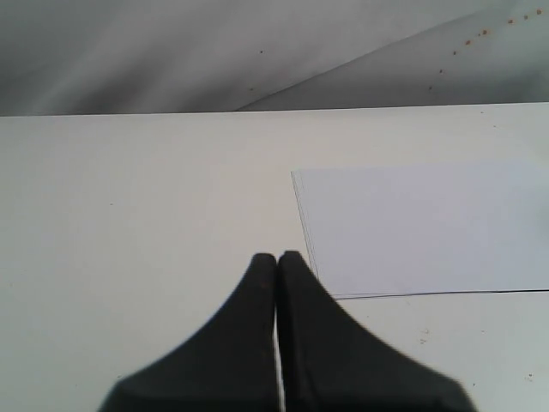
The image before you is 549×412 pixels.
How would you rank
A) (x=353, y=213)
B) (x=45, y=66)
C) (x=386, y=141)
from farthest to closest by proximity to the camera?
(x=45, y=66) > (x=386, y=141) > (x=353, y=213)

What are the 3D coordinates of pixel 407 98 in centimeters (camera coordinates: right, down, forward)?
(24.5, -16.2, 77.3)

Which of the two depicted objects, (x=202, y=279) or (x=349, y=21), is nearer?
(x=202, y=279)

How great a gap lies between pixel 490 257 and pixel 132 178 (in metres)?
0.385

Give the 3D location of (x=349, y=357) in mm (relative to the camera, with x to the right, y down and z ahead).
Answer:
(12, 26, 65)

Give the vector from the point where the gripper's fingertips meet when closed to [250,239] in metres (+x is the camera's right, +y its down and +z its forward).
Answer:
(-0.024, 0.019, 0.291)

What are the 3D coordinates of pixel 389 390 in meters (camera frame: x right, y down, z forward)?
(0.015, 0.026, 0.054)

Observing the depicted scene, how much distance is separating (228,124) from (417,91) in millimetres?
366

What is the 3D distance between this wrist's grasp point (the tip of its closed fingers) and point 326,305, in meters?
0.035

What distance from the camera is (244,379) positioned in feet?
0.187

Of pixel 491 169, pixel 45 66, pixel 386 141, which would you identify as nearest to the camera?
pixel 491 169

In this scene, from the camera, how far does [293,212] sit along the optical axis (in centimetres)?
44.7

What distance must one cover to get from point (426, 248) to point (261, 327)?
361 mm

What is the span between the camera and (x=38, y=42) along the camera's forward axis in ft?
2.166

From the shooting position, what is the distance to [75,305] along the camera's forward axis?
34.3 cm

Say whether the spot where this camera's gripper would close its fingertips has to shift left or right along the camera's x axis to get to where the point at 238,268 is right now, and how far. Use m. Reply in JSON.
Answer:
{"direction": "left", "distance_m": 0.033}

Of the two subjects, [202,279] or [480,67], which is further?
[480,67]

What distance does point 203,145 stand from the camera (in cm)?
56.8

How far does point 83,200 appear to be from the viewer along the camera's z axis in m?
0.457

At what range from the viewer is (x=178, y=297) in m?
0.351

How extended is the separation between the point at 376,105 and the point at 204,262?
51.5cm

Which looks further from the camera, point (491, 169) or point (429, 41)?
point (429, 41)

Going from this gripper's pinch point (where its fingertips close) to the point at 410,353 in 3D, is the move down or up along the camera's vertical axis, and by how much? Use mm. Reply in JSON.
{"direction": "down", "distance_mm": 91}

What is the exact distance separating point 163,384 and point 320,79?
72.4 centimetres

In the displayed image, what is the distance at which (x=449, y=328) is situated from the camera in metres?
0.333

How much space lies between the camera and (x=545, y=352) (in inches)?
12.47

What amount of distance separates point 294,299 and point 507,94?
0.837 meters
